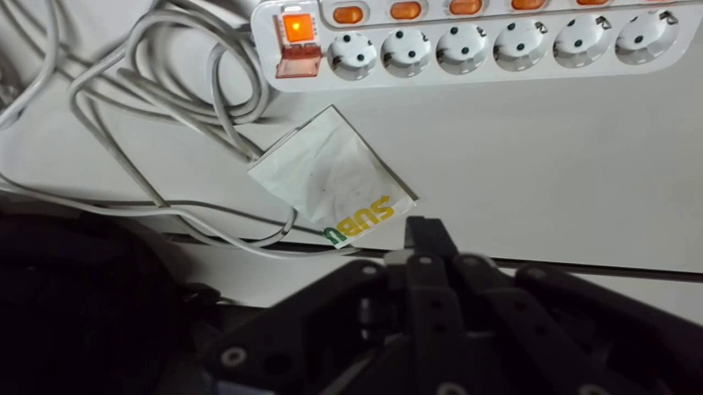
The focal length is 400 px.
[request] Quick one: how much further out is the point at 137,316 than the larger main switch at 299,27?
Options: 41.9 centimetres | 11.8 centimetres | 22.3 centimetres
[reply] 22.3 centimetres
[request] Quick one: how much further out is the paper packet at 335,176 than the point at 544,29?
Options: 8.5 centimetres | 5.0 centimetres | 25.1 centimetres | 14.6 centimetres
[reply] 14.6 centimetres
[request] Quick one: how much further out is the point at 486,216 than the point at 579,353?
Options: 147.9 centimetres | 75.9 centimetres | 39.0 centimetres | 20.0 centimetres
[reply] 39.0 centimetres
[request] What is the depth value of the point at 632,69?
Options: 30.0 centimetres | 111.1 centimetres | 57.7 centimetres
[reply] 30.0 centimetres
[request] is the point at 414,257 nearer to camera compared to the point at 451,210
Options: Yes | No
[reply] Yes
[request] Could you tell me how far apart the larger main switch at 299,27 and the paper packet at 335,176 really are?
Options: 11.2 centimetres | 17.0 centimetres
[reply] 17.0 centimetres
